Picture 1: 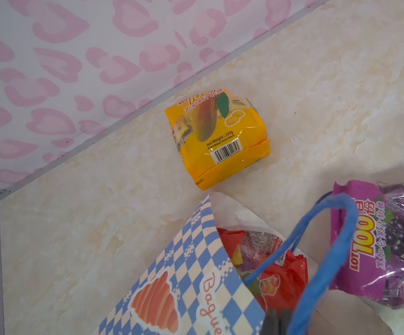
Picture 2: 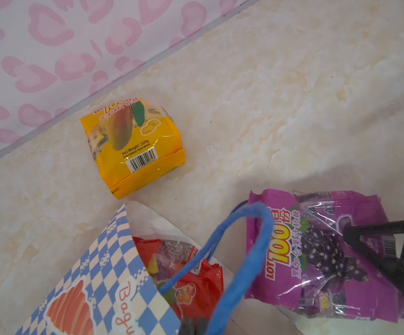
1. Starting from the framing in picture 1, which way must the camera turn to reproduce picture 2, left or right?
right
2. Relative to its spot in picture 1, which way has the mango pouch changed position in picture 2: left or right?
left
